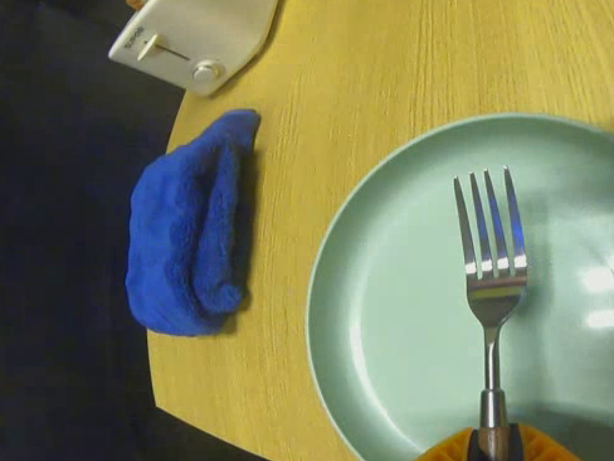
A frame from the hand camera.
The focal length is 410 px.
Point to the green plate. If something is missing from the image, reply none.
<388, 344>
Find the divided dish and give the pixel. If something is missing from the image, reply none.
none
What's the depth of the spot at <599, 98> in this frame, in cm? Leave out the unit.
15.7
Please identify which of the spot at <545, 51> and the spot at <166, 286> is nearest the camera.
spot at <545, 51>
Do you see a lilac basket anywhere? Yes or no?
No
